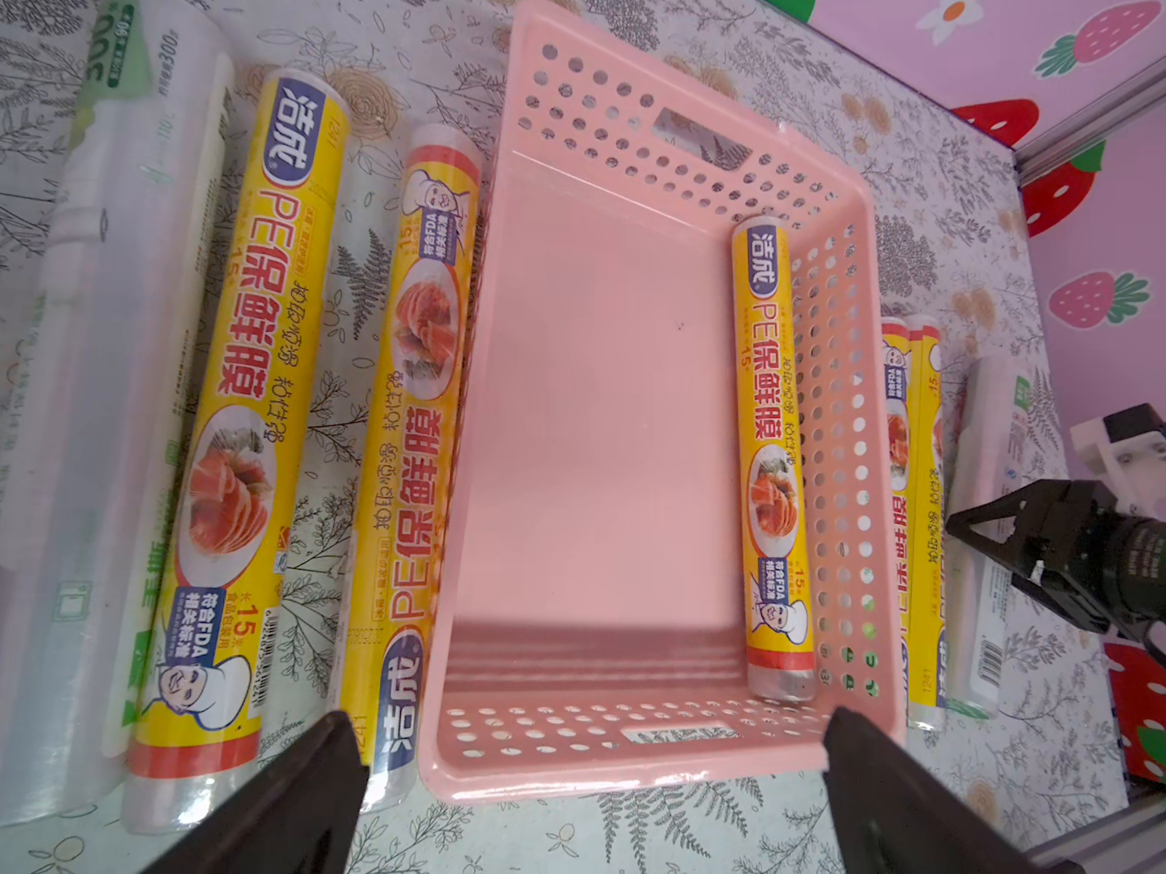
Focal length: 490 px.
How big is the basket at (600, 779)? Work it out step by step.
Actual span ≈ 34.0 cm
Opposite edges: (653, 786), (746, 107)
Span in pixels = √((746 - 653)² + (786 - 107)²) = 685 px
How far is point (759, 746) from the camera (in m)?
0.230
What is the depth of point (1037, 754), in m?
0.435
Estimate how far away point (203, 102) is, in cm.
21.5
